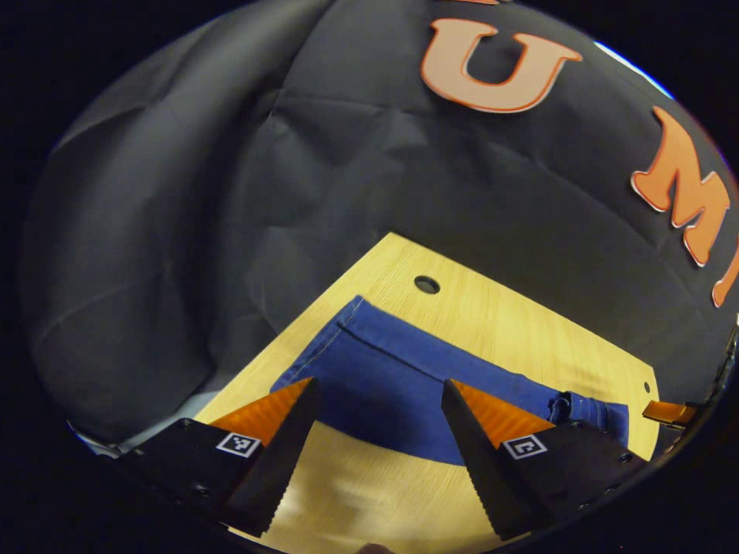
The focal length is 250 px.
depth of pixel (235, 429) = 75 millimeters
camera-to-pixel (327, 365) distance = 279 millimeters
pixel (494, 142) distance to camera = 360 millimeters
